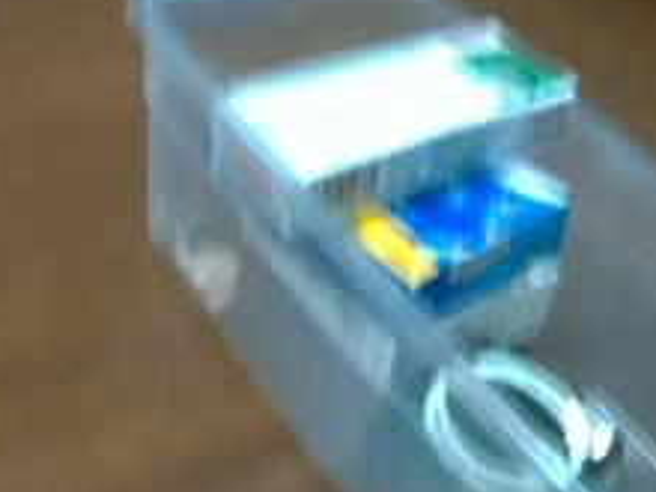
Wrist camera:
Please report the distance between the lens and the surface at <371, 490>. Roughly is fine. About 12 inches
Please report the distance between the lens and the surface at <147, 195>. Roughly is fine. About 17 inches
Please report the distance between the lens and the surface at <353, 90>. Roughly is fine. About 13 inches
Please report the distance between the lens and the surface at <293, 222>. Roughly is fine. About 12 inches
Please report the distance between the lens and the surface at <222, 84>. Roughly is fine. About 13 inches
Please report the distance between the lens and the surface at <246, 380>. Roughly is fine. About 14 inches
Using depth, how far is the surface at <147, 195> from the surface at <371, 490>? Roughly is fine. About 7 inches
